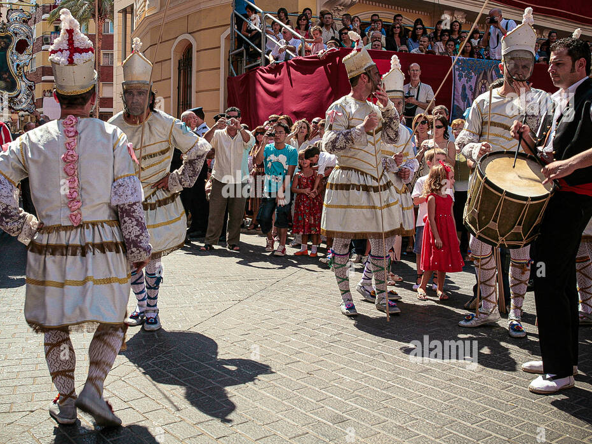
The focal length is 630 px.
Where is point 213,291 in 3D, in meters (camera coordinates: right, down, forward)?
(-1.00, 0.84, 7.63)

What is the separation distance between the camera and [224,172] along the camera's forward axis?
37.8ft

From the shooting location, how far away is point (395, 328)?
6160 millimetres

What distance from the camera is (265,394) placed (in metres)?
4.28

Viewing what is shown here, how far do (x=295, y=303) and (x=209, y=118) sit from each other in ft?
43.7

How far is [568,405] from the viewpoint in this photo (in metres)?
4.29

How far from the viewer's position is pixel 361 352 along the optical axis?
17.5 feet

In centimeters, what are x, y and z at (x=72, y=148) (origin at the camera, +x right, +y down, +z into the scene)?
(-126, -41, 347)

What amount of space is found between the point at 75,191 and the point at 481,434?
273cm

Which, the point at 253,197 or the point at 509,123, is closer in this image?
the point at 509,123

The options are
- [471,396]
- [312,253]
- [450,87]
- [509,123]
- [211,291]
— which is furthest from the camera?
[450,87]

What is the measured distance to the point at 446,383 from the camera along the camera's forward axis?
463 centimetres

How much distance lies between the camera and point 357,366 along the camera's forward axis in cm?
495

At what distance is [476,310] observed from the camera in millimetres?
6747

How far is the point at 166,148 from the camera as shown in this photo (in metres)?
5.67

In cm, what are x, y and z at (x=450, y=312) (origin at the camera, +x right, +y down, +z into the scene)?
(165, 97, 687)

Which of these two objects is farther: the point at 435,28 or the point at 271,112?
the point at 435,28

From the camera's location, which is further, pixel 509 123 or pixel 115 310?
pixel 509 123

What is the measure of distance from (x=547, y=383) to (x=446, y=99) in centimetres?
972

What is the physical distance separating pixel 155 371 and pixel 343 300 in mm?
2471

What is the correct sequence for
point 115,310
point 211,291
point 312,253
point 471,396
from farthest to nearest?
point 312,253
point 211,291
point 471,396
point 115,310

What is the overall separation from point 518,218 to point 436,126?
13.4 ft

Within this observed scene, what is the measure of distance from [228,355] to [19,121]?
21.1 m
